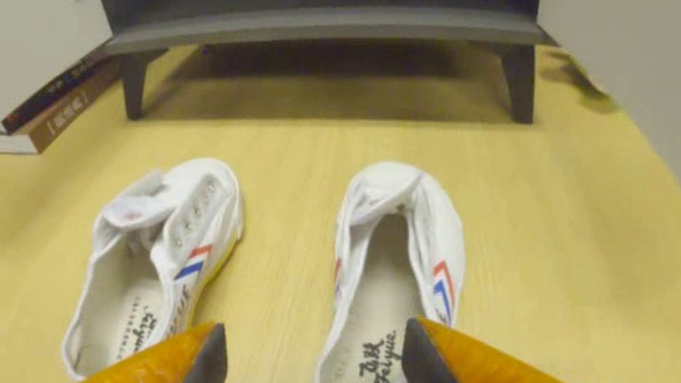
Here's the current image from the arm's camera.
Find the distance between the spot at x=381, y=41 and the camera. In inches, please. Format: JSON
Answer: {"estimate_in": 23.2}
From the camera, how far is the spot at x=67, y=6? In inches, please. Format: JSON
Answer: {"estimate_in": 11.2}
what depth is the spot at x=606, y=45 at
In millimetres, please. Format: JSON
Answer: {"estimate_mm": 207}
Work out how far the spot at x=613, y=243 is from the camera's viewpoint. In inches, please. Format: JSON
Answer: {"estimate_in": 11.3}
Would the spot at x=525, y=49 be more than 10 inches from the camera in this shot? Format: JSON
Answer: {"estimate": true}
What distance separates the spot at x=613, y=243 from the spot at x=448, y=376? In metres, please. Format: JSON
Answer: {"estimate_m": 0.271}
